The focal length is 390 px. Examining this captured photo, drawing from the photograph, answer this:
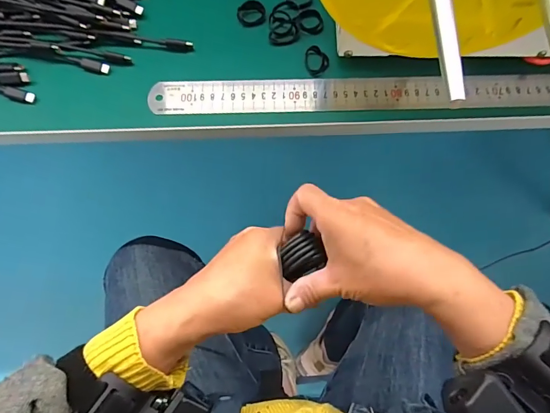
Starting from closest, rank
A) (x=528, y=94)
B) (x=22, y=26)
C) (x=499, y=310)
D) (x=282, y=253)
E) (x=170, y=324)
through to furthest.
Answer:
1. (x=499, y=310)
2. (x=170, y=324)
3. (x=282, y=253)
4. (x=528, y=94)
5. (x=22, y=26)

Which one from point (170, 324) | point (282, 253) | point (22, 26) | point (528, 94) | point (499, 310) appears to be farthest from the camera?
point (22, 26)

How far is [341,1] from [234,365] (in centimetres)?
40.4

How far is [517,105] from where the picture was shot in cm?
37.3

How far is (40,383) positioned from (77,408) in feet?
0.089

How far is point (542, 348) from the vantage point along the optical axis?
207 mm

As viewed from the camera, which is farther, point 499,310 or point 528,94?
point 528,94

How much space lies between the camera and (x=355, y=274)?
9.61 inches

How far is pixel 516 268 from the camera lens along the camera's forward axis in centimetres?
122.1

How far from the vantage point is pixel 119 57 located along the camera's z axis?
39.5 cm

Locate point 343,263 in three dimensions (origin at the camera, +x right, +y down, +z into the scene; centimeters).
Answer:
(4.5, 3.8, 25.2)

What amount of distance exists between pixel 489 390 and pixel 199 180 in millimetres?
1573

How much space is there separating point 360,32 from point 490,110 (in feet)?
0.568

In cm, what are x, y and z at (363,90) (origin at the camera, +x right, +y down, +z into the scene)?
(8.8, -11.4, 38.0)

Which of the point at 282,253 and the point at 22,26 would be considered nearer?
the point at 282,253

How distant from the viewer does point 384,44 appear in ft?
0.988

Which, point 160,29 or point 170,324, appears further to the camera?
point 160,29

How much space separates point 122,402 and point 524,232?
4.333ft

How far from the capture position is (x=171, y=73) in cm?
41.2

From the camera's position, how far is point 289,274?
0.929 ft

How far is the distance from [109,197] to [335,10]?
156.3 cm

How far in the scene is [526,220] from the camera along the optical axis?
1.190 metres

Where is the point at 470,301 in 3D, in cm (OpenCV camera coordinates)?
(11.4, 5.6, 21.8)
